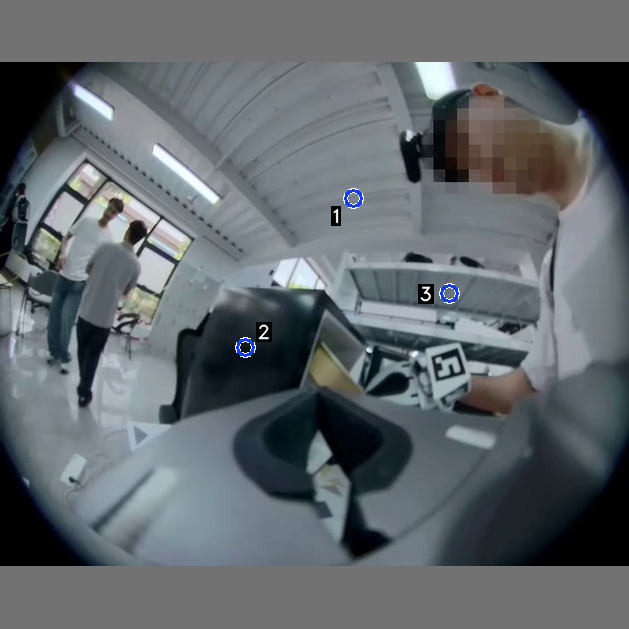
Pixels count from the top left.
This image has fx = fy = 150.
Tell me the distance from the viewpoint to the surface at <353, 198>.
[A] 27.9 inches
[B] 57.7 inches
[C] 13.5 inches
B
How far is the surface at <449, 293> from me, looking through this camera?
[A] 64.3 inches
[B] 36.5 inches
B
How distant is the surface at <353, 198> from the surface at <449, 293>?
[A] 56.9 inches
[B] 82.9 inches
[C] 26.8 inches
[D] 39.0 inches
A
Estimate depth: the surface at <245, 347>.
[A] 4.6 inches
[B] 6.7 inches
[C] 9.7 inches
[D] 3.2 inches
C
